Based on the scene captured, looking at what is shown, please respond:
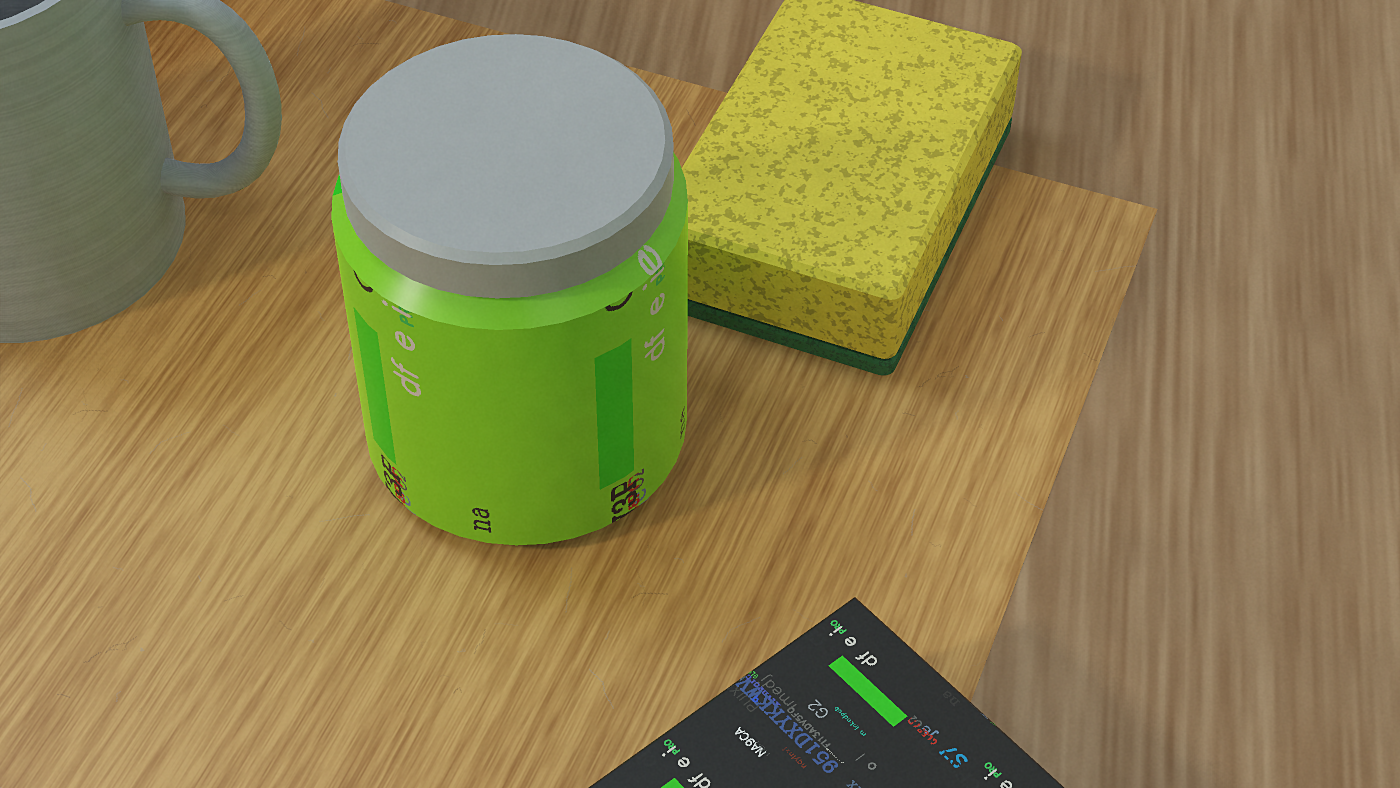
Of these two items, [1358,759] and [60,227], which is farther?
[60,227]

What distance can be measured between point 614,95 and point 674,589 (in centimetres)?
12.9

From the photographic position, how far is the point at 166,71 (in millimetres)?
729

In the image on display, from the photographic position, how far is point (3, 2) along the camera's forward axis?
0.668 meters

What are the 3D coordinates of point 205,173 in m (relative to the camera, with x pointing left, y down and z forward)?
(0.140, -0.062, 0.655)

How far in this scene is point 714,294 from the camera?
0.649 meters

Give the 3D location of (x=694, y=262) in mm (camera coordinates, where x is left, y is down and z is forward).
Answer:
(2, -36, 643)

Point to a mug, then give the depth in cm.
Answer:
(105, 155), 62.3 cm

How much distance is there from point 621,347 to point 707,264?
0.090 meters

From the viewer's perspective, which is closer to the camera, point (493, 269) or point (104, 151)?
point (493, 269)

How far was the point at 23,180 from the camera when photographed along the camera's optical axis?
2.002 feet

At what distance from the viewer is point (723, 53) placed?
737 mm

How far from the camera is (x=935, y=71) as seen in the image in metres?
0.681

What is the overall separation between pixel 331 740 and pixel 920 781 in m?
0.148

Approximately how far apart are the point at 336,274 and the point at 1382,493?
0.981 ft

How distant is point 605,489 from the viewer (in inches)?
23.35

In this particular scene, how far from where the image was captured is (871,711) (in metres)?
0.531

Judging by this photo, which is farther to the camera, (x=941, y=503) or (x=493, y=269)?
(x=941, y=503)
